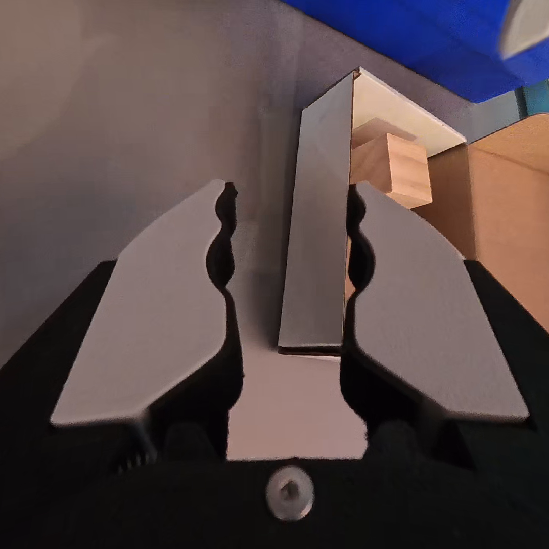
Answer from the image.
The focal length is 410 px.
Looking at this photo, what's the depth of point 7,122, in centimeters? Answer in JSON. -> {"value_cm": 16.5}
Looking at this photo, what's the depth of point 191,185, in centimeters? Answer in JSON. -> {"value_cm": 20.6}
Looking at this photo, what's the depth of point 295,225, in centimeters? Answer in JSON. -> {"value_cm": 22.9}
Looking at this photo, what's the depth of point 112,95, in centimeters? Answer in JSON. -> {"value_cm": 18.8}
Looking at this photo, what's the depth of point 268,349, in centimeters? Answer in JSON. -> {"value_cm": 21.9}
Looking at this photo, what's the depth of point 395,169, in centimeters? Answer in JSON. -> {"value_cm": 23.4}
